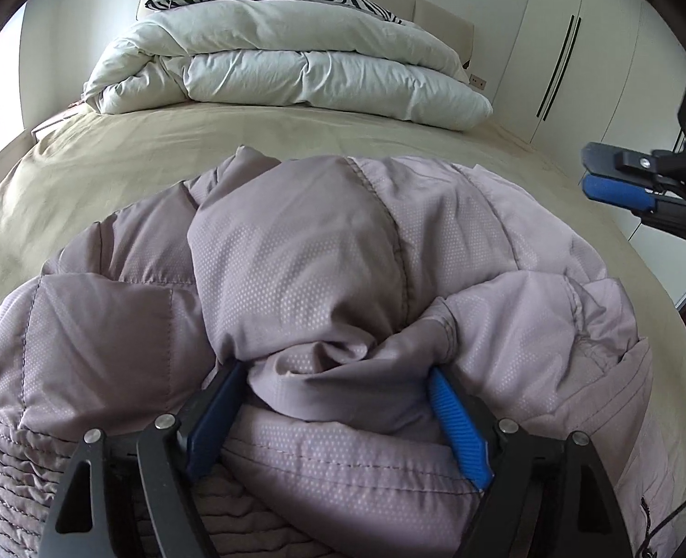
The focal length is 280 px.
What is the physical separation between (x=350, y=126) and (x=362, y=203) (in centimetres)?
39.3

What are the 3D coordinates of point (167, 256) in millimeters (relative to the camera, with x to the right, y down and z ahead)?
(-88, -12, 121)

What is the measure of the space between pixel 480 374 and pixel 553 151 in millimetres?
2020

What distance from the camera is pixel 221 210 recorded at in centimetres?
12.0

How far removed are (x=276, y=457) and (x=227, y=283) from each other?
0.217 ft

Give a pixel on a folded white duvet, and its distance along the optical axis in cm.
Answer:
[288,72], 43.0 cm

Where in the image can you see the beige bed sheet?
(105, 165)

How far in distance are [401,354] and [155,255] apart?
0.124 meters

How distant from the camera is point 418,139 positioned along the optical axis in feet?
1.561

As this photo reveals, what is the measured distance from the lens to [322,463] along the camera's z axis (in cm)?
6.9

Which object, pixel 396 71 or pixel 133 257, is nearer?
pixel 133 257

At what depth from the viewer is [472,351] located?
0.339 ft

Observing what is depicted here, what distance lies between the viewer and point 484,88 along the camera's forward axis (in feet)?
5.153

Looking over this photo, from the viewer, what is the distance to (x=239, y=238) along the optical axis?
0.108 meters

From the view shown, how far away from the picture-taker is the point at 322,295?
0.093 meters

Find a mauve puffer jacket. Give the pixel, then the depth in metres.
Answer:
(317, 258), 0.100 metres

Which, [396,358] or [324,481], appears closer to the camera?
[324,481]

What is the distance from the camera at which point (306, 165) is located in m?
0.135

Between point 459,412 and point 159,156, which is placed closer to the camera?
point 459,412

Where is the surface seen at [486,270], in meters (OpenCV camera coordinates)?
(0.070, -0.005, 0.125)
